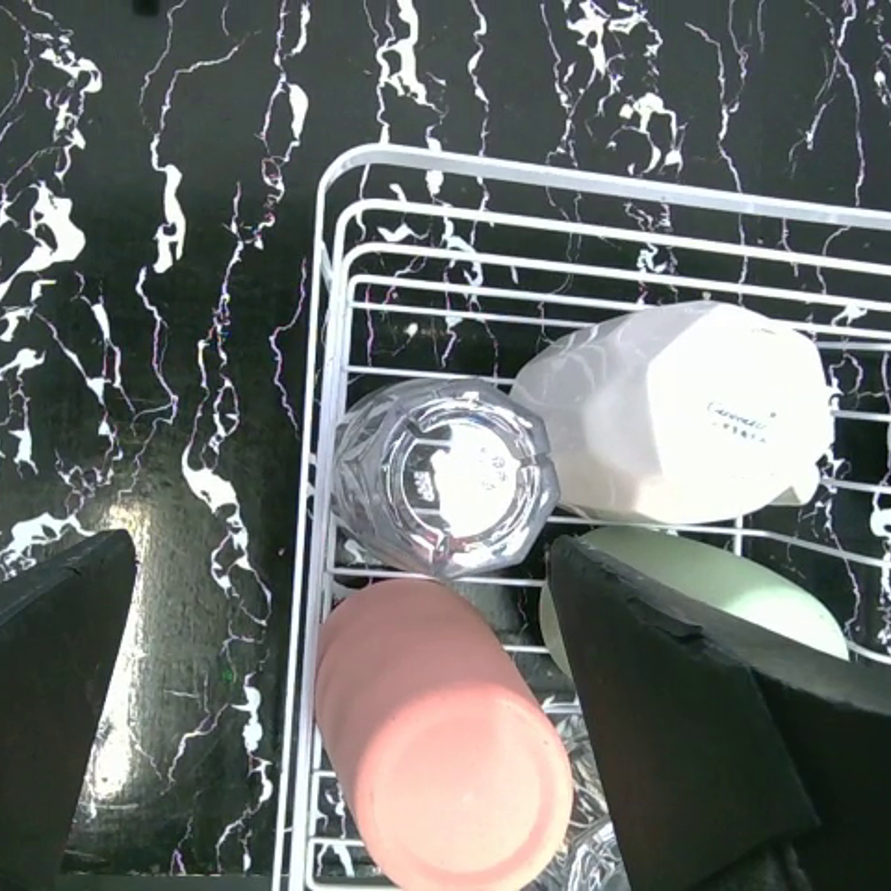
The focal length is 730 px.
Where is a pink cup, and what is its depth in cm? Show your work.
Position in the image: (448, 756)
Edge pixels: (340, 781), (533, 699)
Span in pixels = sqrt((533 - 340)**2 + (781 - 699)**2) = 210 px
Actual span ~ 5.8 cm
Depth = focal length * actual span / span in pixels = 730 * 5.8 / 210 = 20.2 cm
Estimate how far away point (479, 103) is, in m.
0.361
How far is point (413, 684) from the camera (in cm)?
20.2
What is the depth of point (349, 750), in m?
0.203
